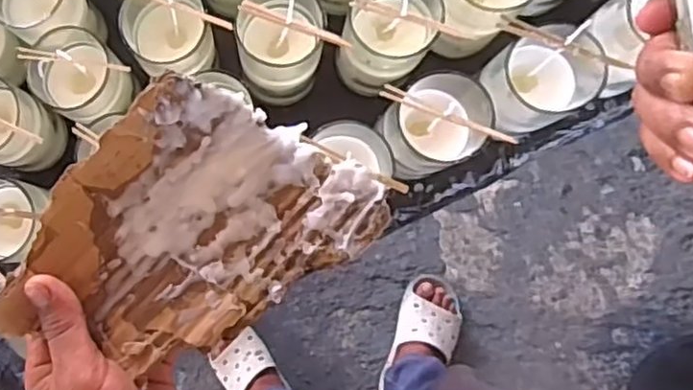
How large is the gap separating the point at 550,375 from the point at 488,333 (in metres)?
0.123

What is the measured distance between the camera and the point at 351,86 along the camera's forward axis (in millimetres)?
611

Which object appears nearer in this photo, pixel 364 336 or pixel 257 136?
pixel 257 136

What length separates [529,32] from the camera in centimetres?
52.3

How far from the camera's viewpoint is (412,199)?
631 mm

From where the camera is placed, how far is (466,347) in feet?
4.273

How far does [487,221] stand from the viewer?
132.4 cm

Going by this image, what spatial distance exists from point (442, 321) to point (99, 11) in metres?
0.873

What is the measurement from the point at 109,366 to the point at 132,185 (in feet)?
0.304

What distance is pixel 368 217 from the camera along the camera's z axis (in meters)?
0.352

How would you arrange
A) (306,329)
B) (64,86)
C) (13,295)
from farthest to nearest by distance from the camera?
(306,329) → (64,86) → (13,295)

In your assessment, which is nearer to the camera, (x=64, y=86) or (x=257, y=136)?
(x=257, y=136)

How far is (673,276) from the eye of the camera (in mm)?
1346

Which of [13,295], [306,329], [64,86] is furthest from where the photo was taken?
[306,329]

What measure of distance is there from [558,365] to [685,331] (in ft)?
0.716

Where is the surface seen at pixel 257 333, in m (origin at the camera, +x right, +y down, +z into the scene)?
(-0.170, 0.256, 1.258)

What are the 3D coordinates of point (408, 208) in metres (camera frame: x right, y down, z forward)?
(0.049, 0.011, 0.633)

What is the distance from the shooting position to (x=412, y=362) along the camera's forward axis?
120.5cm

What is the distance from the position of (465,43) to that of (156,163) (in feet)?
1.157

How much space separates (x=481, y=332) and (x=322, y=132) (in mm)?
898

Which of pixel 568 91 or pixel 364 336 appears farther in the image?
pixel 364 336

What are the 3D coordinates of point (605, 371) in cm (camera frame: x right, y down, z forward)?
(42.7, 30.4, 133.1)

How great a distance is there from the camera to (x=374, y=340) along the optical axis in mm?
1296
